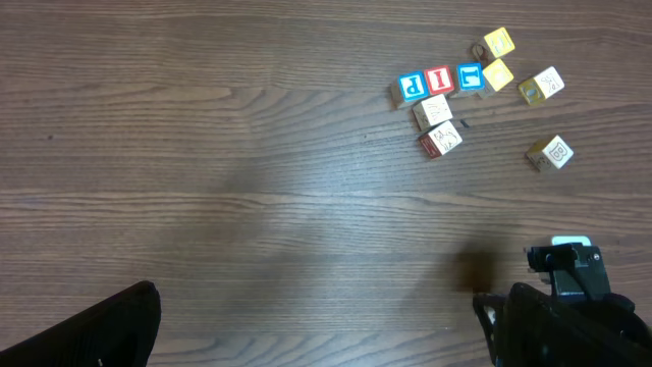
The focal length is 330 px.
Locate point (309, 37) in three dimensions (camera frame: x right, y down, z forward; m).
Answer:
(-0.022, -0.178, 0.399)

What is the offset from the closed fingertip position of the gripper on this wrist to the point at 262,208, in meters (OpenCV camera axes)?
(-0.073, -0.006, 0.284)

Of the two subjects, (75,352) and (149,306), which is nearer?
(75,352)

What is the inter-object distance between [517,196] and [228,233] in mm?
354

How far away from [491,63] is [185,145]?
368 mm

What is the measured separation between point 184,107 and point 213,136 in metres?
0.046

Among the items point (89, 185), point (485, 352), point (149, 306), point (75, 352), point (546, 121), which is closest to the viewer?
point (75, 352)

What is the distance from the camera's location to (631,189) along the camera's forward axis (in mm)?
429

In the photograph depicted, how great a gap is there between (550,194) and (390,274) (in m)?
0.231

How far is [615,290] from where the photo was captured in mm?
418

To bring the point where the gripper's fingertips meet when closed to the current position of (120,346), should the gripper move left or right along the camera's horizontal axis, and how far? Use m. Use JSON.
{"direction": "left", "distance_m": 0.046}

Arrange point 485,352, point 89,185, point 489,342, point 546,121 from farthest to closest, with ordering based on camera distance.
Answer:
point 546,121, point 485,352, point 89,185, point 489,342

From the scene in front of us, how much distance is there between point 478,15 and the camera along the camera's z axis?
0.424 m

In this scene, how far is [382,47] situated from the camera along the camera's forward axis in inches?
16.05

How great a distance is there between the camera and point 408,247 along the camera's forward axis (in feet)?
1.293

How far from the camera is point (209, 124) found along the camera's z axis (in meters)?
0.380

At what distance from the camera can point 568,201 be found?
1.376ft

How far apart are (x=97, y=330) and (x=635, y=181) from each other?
58.1cm

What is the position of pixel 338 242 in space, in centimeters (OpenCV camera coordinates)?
(1.3, 6.7, 38.6)

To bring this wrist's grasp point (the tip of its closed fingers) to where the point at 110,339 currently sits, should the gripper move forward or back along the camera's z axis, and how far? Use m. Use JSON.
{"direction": "back", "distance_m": 0.025}

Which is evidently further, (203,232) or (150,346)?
(203,232)

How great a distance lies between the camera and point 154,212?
1.204 feet

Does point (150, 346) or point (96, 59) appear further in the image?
point (96, 59)

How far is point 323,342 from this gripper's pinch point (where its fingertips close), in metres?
0.318

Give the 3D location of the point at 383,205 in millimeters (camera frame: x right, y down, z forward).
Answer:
(67, 25, 394)

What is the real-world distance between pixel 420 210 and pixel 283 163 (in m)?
0.172

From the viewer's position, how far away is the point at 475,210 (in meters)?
0.406
